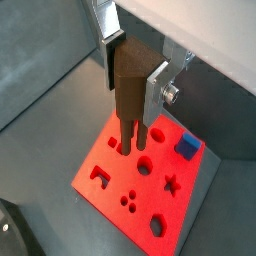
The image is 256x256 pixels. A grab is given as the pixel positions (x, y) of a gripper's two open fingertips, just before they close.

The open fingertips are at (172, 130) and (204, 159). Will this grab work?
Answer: Yes

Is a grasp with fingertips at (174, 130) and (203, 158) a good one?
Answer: Yes

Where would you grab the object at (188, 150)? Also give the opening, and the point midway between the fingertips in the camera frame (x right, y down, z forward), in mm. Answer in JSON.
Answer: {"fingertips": [[172, 134], [202, 158]], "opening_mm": 75, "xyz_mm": [142, 31, 357]}

